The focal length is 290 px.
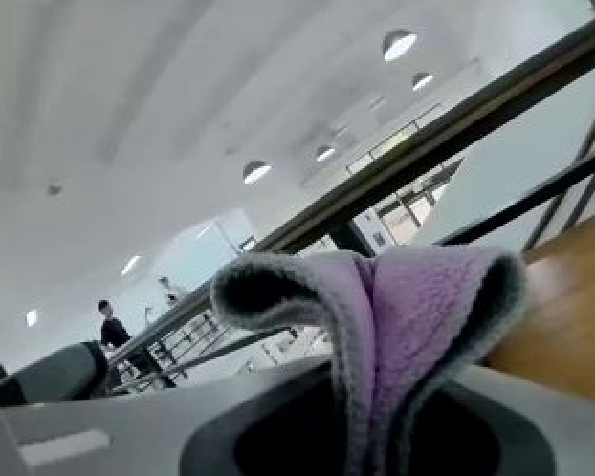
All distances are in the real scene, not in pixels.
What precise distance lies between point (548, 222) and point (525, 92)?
1579 mm

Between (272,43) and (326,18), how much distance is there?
0.987m

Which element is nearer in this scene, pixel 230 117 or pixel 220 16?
pixel 220 16

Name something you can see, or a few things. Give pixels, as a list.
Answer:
- cloth [391,306]

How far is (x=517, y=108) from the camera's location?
17.09 inches

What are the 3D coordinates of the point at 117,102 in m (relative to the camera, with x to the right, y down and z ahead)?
(-2.822, -1.960, 4.025)

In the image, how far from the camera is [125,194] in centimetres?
561.7

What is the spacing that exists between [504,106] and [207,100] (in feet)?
17.893

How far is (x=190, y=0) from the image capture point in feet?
9.984

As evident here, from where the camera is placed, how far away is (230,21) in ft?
11.891

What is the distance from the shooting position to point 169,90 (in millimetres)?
4384

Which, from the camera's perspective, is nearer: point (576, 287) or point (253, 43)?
point (576, 287)

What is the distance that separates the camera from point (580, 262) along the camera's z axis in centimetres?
33.4

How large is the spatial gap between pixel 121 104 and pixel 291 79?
3078 mm

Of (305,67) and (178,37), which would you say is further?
(305,67)

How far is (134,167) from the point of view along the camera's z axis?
17.915 feet

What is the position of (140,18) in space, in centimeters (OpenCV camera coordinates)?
(-207.3, -257.1, 294.7)

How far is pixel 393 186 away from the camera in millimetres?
621
